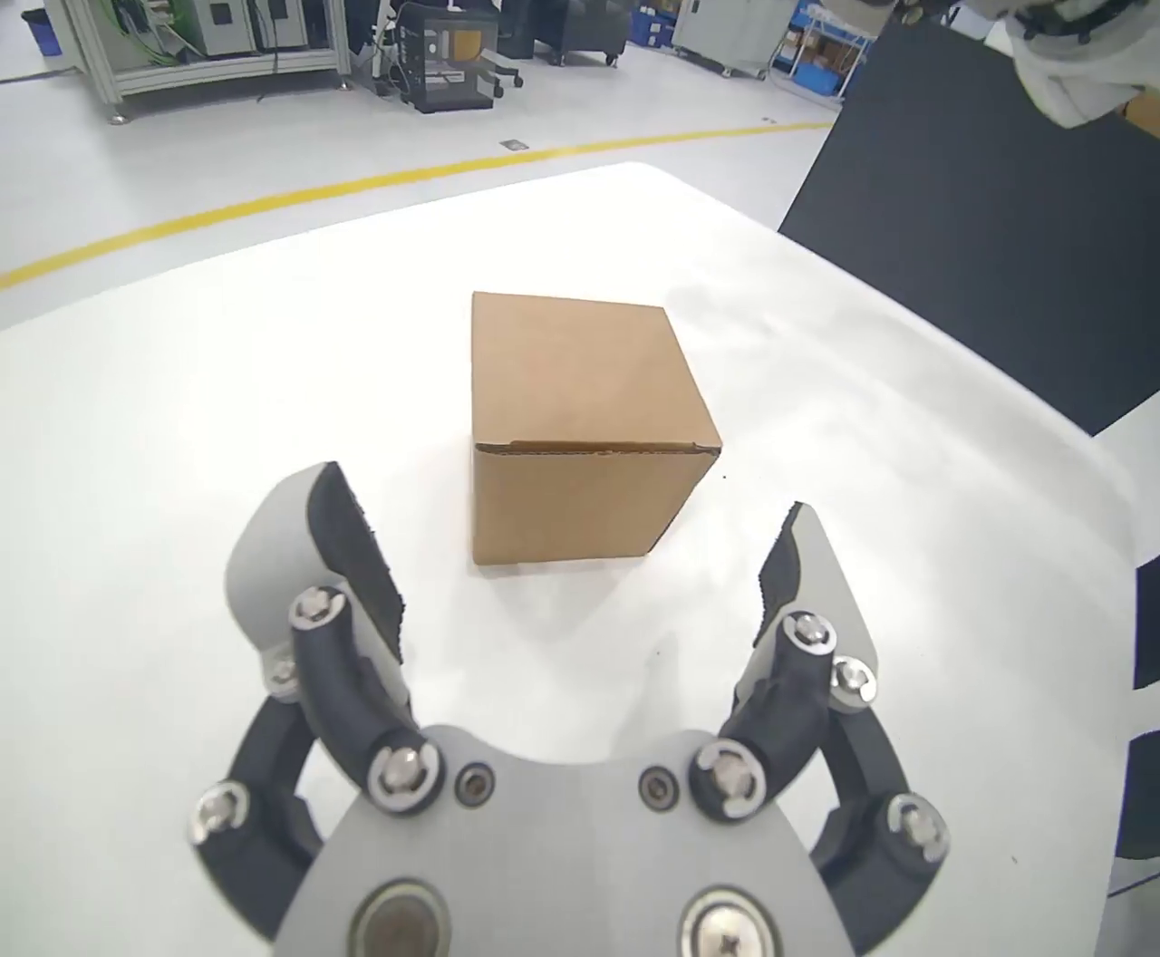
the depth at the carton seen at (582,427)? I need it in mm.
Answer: 140
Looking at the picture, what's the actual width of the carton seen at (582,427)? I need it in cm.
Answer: 8.2
